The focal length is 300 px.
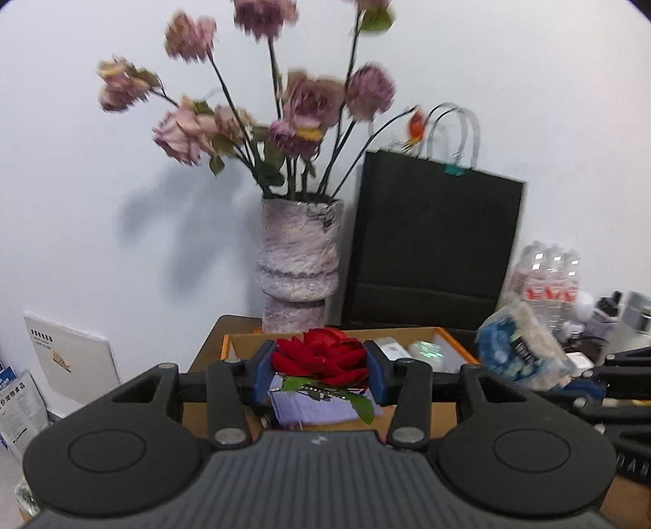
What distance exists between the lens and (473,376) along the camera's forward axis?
8.5 centimetres

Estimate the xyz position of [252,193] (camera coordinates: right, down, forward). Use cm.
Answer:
(-12.2, -14.2, 52.1)

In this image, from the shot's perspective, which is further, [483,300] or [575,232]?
[575,232]

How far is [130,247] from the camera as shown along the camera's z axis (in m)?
0.557

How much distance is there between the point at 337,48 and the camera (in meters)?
0.424

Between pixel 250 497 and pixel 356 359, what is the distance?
0.094 meters

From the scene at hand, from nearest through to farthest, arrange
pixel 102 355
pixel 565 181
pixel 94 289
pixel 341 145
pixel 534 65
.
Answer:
pixel 341 145
pixel 534 65
pixel 565 181
pixel 94 289
pixel 102 355

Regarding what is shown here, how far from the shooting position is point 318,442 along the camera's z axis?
58 millimetres

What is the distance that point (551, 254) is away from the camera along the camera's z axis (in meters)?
0.525

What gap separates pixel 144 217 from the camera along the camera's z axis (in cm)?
53.5

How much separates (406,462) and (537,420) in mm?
36

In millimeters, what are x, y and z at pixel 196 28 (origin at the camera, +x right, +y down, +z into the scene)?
(-140, -274, 238)

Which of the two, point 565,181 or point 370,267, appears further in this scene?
point 565,181

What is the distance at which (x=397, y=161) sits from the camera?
0.405 m

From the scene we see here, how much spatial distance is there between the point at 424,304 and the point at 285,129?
336 mm

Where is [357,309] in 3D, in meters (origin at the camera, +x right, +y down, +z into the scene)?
(0.055, 0.057, 0.465)

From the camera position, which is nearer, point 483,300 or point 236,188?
point 483,300

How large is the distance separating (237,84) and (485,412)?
568mm

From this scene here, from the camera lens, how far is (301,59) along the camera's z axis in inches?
17.04

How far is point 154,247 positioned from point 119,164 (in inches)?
7.68

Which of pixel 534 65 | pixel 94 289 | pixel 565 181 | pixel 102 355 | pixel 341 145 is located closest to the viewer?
pixel 341 145

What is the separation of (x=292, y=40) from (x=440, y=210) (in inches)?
15.25

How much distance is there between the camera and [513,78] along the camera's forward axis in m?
0.419
